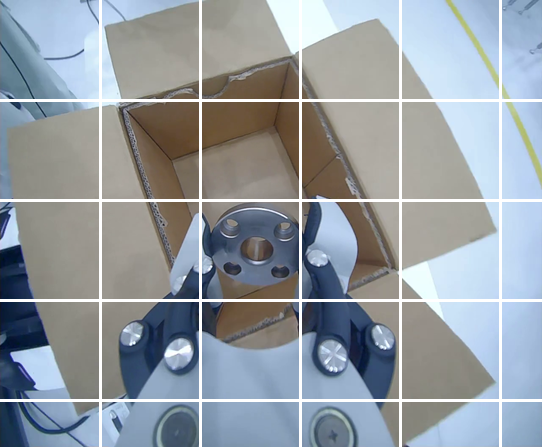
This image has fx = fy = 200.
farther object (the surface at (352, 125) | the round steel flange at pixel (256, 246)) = The surface at (352, 125)
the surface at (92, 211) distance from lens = 200 millimetres
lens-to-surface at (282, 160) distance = 397 millimetres
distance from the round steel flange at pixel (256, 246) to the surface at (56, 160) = 244 millimetres
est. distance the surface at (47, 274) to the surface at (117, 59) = 261 millimetres
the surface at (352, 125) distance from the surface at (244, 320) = 267 millimetres
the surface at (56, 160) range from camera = 201 millimetres
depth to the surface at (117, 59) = 238 millimetres
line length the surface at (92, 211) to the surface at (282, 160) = 307 millimetres
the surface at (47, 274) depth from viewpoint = 176 millimetres
